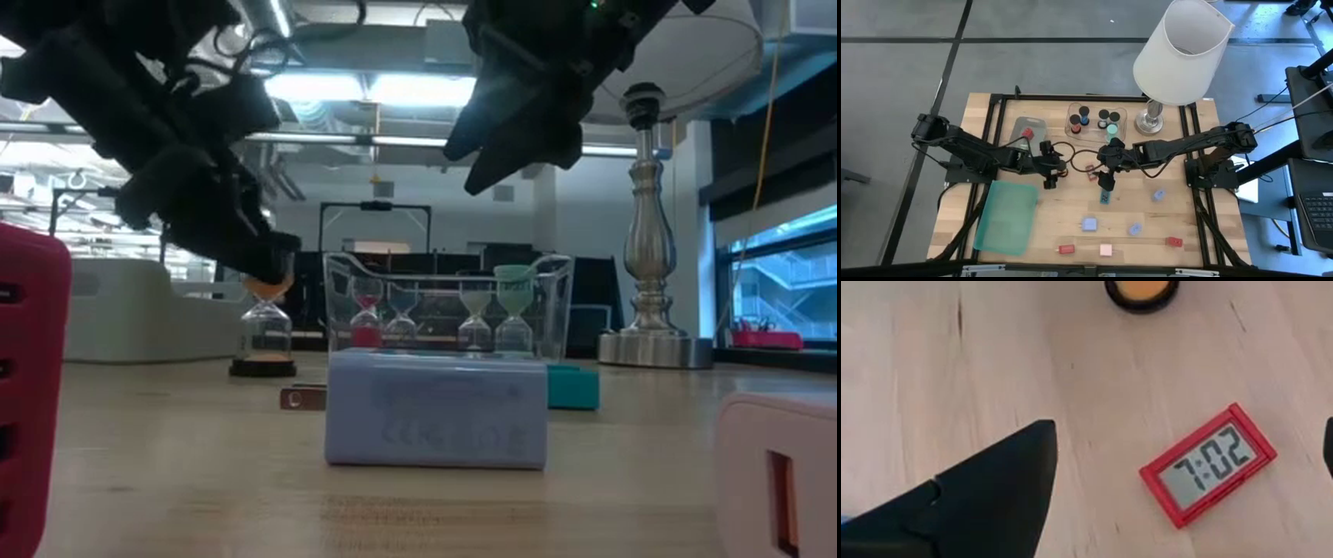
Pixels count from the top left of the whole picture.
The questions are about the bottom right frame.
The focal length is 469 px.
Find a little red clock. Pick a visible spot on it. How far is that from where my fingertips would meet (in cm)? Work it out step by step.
Where the fingertips would meet: pixel (1198, 441), depth ≈ 10.9 cm
Little red clock: pixel (1207, 463), depth ≈ 23.7 cm
Forward = object depth - fingertip depth = 23.7 - 10.9 = 12.8 cm
Right of the fingertips ≈ 1.7 cm
Down from the fingertips ≈ 3.3 cm
Total distance = √(forward² + right² + down²) = √(12.8² + 1.7² + 3.3²) = 13.3 cm
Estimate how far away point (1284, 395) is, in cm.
25.9
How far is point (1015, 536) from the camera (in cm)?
8.2
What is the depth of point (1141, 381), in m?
0.270
